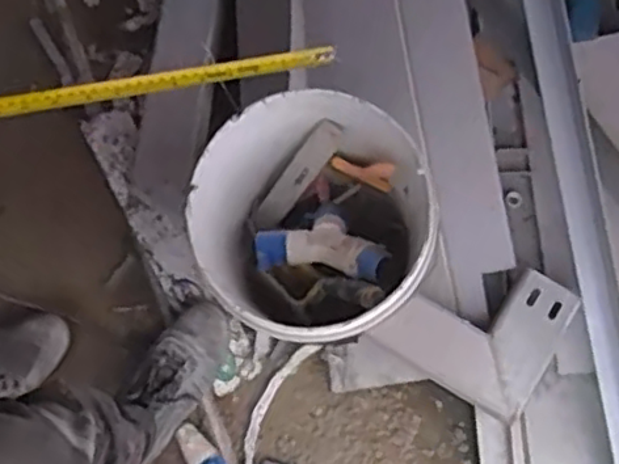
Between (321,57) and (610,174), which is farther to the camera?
(610,174)

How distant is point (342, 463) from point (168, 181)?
573 mm

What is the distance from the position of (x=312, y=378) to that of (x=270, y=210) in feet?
1.117

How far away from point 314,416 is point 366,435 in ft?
0.318

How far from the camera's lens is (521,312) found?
1.260 meters

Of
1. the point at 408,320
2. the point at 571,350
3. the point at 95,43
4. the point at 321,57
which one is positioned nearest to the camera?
the point at 321,57

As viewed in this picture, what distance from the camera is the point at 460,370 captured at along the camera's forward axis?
1.229 metres

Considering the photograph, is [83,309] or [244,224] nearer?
[244,224]

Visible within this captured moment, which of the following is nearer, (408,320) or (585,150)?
(408,320)

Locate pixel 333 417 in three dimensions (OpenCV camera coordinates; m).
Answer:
(0.042, 0.323, 1.379)

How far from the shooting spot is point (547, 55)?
4.595 feet

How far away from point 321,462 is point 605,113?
77.1 cm

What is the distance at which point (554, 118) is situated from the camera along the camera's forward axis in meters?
1.399

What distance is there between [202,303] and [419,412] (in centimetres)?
41.7

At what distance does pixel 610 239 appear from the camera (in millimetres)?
1353

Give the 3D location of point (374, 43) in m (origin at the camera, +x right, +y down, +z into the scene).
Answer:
(0.124, -0.358, 1.503)

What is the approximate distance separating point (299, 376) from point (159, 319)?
0.264m

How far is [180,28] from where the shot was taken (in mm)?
1532

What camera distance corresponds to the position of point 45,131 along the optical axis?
4.781 feet

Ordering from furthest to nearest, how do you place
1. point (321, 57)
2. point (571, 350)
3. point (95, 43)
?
1. point (95, 43)
2. point (571, 350)
3. point (321, 57)

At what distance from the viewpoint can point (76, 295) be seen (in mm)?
1401

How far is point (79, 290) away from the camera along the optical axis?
1.407m

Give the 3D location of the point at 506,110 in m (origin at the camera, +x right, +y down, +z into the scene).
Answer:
(0.362, -0.222, 1.442)
